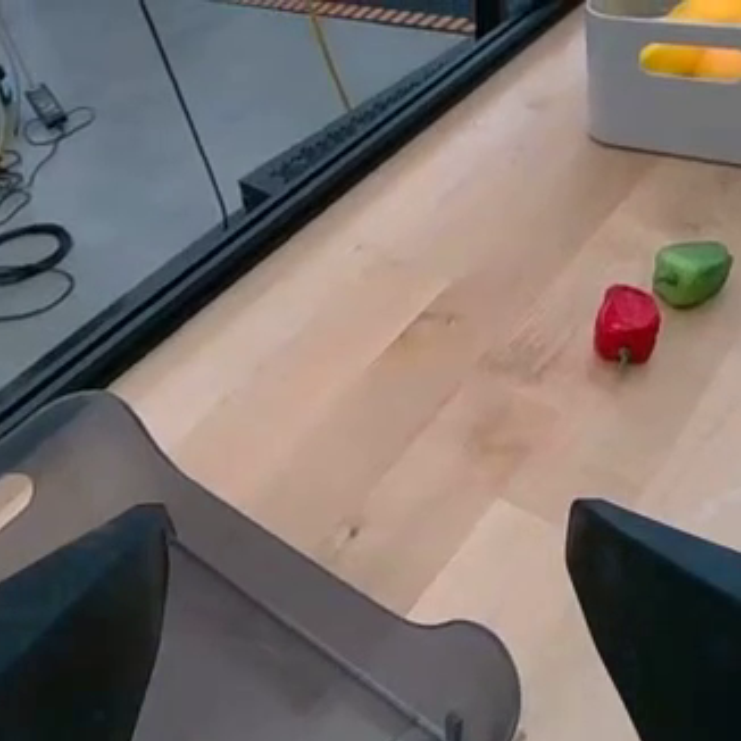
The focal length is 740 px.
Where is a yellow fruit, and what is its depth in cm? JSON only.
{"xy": [723, 64], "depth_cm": 41.3}
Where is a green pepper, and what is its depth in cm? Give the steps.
Pixel: (692, 262)
Opposite edges: (655, 275), (728, 275)
Apparent size = 728 - 655 = 73 px
Physical size: about 3.5 cm
Depth = focal length * physical size / apparent size = 740 * 3.5 / 73 = 35.5 cm
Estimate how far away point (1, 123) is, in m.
2.79
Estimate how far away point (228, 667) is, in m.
0.28
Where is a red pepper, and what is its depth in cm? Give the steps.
Pixel: (626, 321)
Opposite edges: (618, 359), (636, 288)
Apparent size = sqrt((636 - 618)^2 + (359 - 288)^2) = 73 px
Physical size: about 3.5 cm
Depth = focal length * physical size / apparent size = 740 * 3.5 / 73 = 35.5 cm
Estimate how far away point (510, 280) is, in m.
0.40
